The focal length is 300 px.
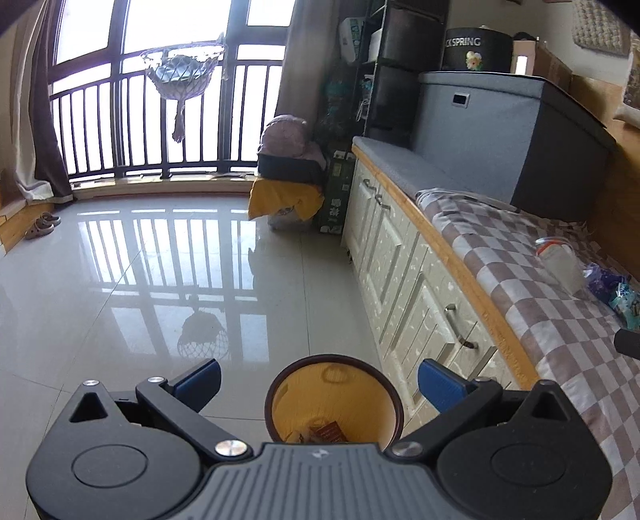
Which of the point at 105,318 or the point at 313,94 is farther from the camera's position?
the point at 313,94

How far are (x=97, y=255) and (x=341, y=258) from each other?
4.062 ft

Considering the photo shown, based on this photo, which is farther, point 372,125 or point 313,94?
point 313,94

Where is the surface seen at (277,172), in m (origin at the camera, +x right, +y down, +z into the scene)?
(-0.195, -0.556, 1.309)

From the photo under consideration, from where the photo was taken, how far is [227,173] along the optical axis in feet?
6.227

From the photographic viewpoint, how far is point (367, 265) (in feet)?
3.455

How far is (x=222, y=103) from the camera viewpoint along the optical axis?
62.12 inches

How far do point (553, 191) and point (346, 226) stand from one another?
0.946 m

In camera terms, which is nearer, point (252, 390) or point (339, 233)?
point (252, 390)

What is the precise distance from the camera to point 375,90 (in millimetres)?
1046

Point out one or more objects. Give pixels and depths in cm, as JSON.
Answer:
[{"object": "glossy tile floor", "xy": [160, 280], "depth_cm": 110.7}, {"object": "grey storage box", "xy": [500, 132], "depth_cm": 57.8}, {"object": "yellow trash bin", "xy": [334, 404], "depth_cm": 66.4}, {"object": "bottle", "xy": [560, 260], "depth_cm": 37.6}]

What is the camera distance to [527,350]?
27.8 centimetres

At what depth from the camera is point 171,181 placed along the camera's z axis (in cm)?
177.3

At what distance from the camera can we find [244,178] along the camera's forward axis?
73.77 inches

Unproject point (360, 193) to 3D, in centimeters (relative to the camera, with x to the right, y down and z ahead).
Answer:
(16.4, -39.6, 115.9)

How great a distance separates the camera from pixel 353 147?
1160 mm

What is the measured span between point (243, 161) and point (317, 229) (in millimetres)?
824

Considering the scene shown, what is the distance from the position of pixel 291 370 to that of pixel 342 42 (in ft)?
5.573
